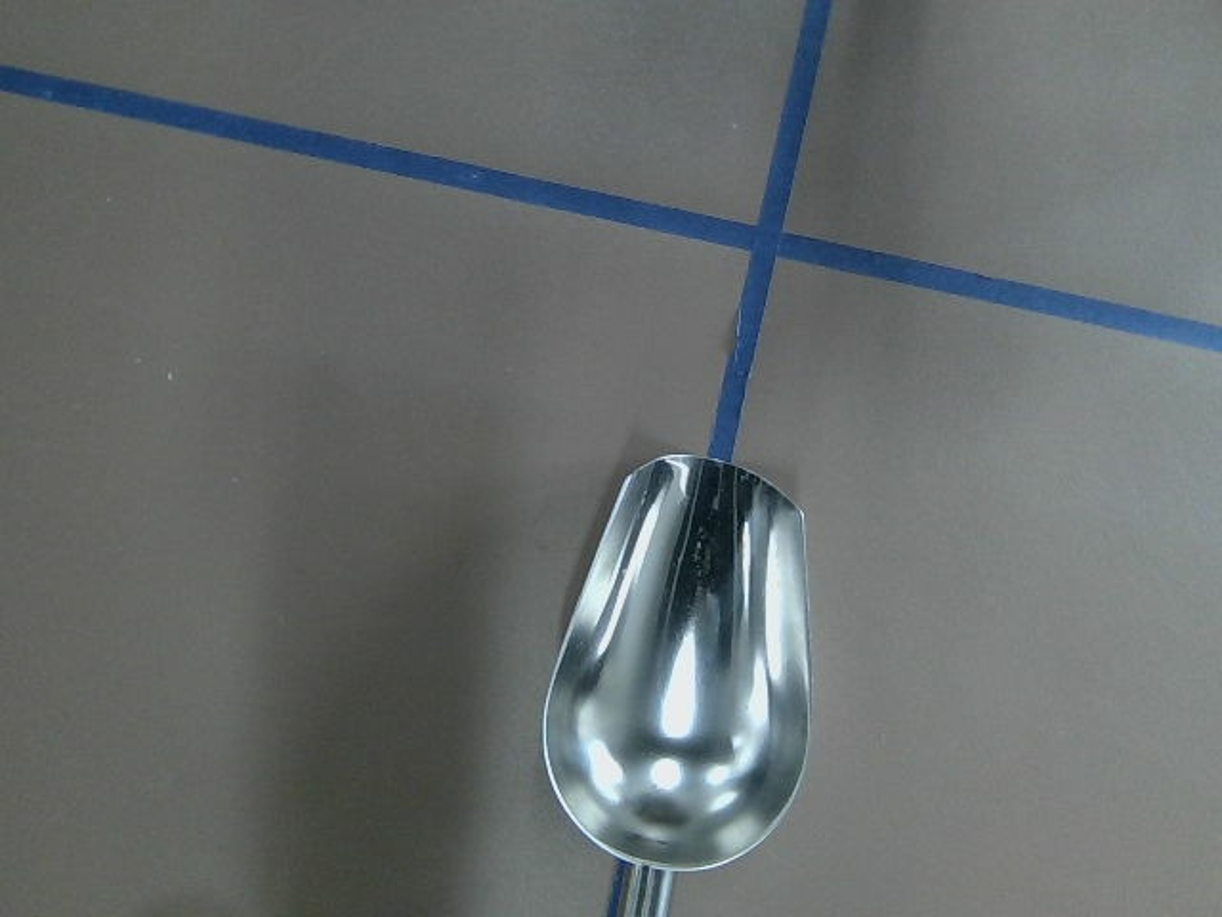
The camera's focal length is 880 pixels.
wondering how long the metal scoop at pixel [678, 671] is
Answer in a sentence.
At its longest, the metal scoop at pixel [678, 671] measures roughly 151 mm.
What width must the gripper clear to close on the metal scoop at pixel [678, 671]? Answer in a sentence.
The span of the metal scoop at pixel [678, 671] from edge to edge is 96 mm.
